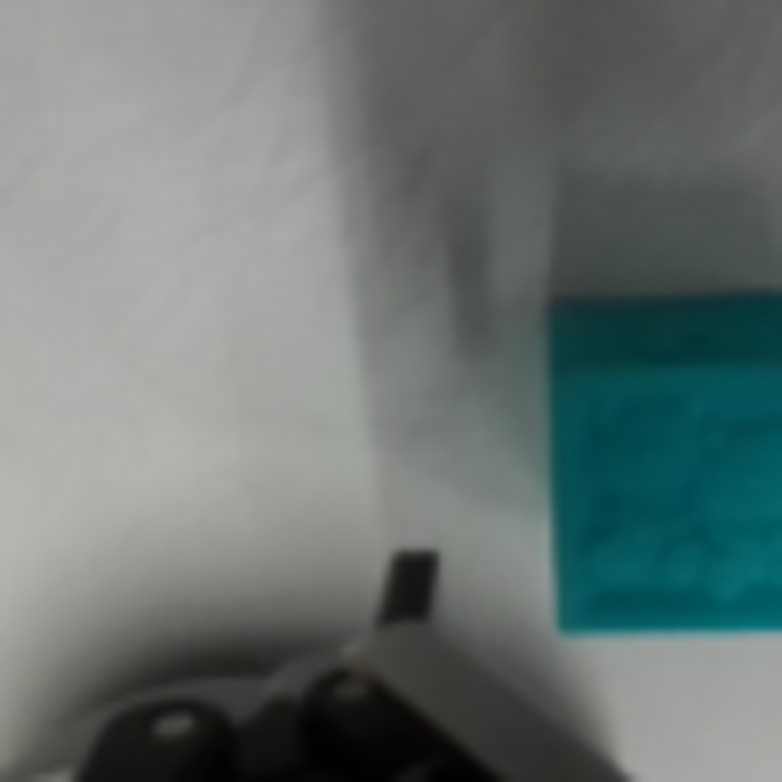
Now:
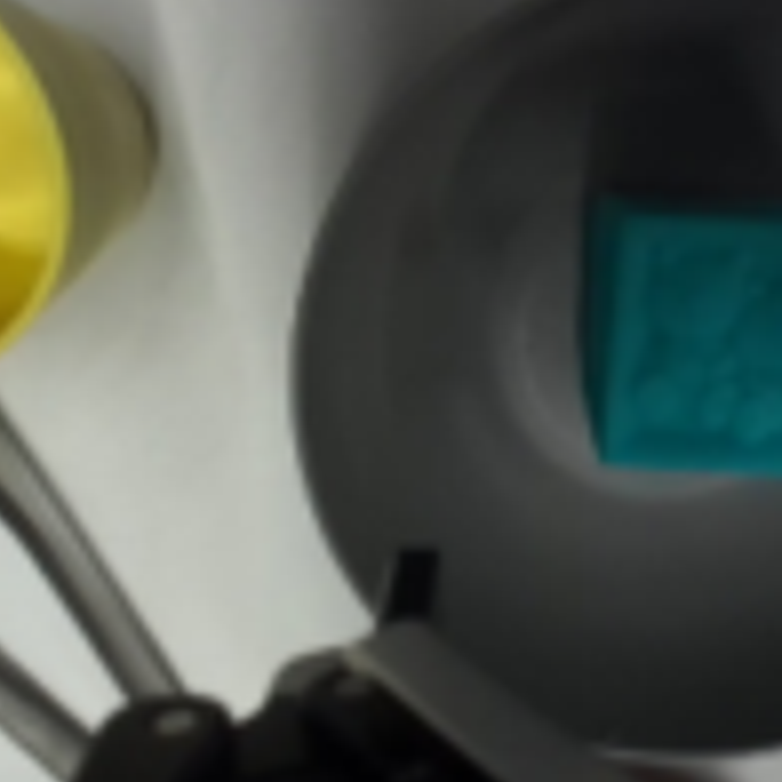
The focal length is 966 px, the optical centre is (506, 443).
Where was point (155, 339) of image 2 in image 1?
out of view
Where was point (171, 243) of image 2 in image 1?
out of view
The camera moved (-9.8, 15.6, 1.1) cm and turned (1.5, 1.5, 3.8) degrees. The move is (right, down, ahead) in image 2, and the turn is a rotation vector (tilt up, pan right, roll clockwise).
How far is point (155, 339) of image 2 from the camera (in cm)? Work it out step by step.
Match in image 1: out of view, so can't triangulate
Depth by eye ≈ 25.2 cm
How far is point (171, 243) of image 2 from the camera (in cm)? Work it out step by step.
Match in image 1: out of view, so can't triangulate
Depth by eye ≈ 24.4 cm
